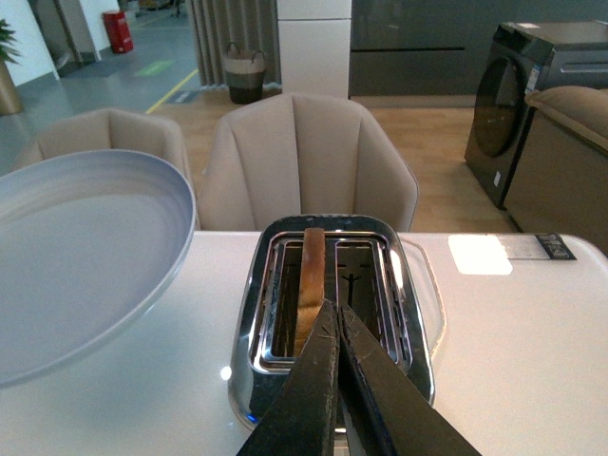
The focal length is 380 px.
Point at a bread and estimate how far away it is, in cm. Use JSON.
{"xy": [311, 294], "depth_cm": 30.1}
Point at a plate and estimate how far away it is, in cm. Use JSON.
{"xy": [98, 223], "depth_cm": 30.4}
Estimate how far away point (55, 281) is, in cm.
26.4
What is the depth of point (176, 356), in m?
0.508
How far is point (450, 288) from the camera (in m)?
0.599
